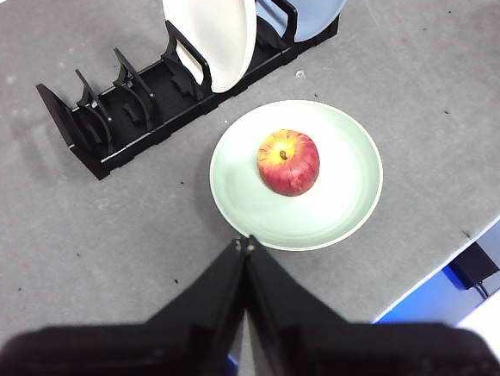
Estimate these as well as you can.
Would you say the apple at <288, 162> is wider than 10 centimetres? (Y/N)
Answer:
N
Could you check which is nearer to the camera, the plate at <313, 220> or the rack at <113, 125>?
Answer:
plate
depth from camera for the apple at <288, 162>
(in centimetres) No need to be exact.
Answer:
42
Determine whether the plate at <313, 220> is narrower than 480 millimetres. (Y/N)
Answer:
Y
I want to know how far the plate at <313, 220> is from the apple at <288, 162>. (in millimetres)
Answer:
78
